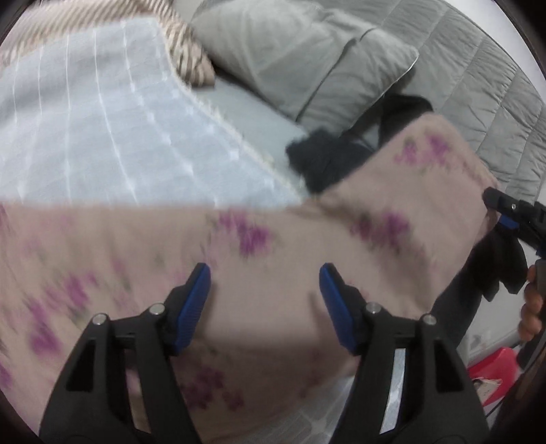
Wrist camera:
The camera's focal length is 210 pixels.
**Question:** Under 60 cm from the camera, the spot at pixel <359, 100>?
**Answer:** yes

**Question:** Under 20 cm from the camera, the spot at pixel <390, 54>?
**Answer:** no

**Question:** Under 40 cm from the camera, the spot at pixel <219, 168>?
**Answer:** yes

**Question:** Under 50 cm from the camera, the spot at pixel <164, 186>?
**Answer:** yes

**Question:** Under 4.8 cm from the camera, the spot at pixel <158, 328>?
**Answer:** no

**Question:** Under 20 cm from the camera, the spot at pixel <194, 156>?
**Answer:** no

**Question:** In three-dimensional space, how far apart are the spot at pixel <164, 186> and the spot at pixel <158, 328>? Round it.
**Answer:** 19 cm

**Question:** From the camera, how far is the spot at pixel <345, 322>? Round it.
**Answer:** 7 cm

